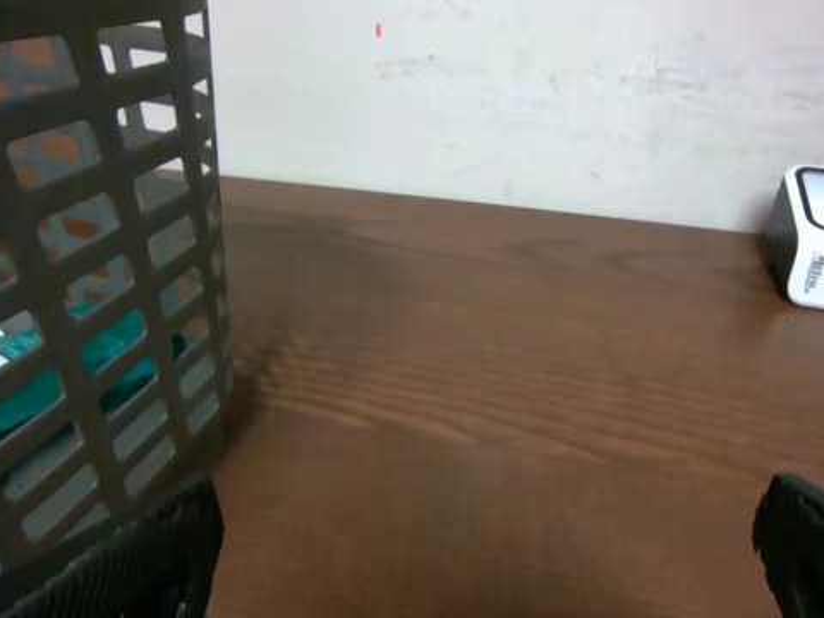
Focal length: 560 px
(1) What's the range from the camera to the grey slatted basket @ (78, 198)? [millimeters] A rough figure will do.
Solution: 163 mm
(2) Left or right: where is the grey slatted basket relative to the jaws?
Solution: Left
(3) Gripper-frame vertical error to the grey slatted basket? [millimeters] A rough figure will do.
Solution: 30 mm up
